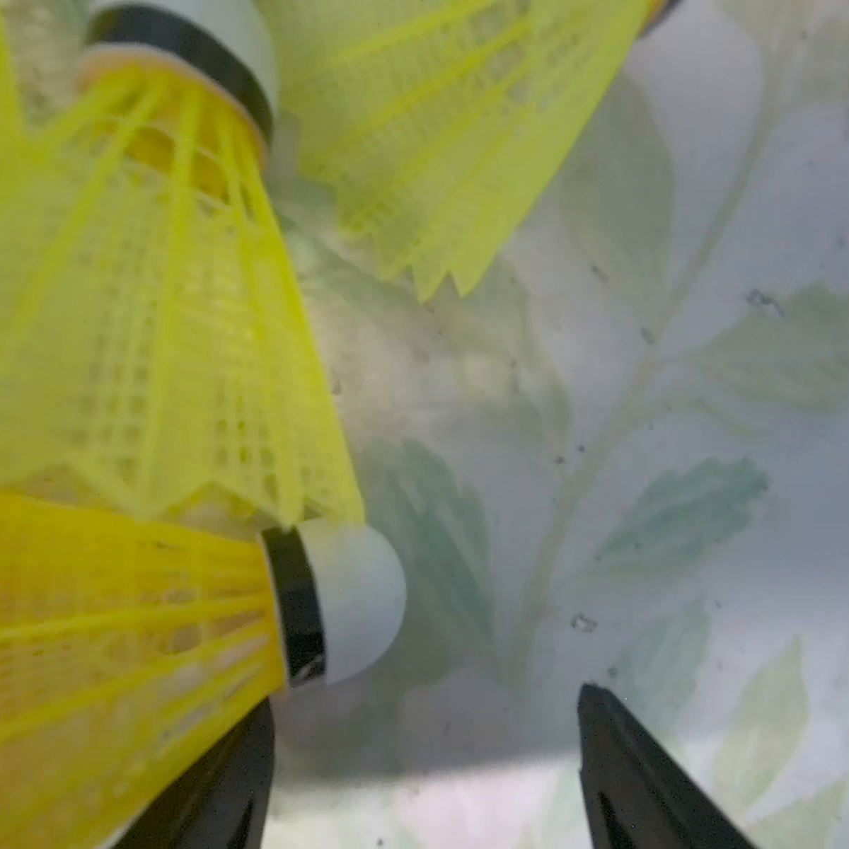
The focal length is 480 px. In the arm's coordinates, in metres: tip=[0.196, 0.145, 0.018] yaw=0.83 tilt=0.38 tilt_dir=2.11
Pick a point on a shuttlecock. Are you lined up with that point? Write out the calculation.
Shuttlecock: pixel (441, 98)
Going straight down, the gripper lands at: (405, 676)
Gap right in the picture ≈ 0.006 m
Gap up in the picture ≈ 0.111 m
Picture right, in the arm's axes = (cos(yaw), sin(yaw)) = (cos(0.83), sin(0.83)) = (0.675, 0.738)
Picture up, in the arm's axes = (-sin(yaw), cos(yaw)) = (-0.738, 0.675)
Move = gap right · picture right + gap up · picture up = 0.006 · (0.675, 0.738) + 0.111 · (-0.738, 0.675) = (-0.078, 0.079) m
Target = tip + move = (0.196, 0.145) + (-0.078, 0.079) = (0.118, 0.224) m
Length of the move = √((-0.078)² + 0.079²) = 0.111 m
Lined up (within 0.02 m)? 0.111 ≥ 0.02, so no
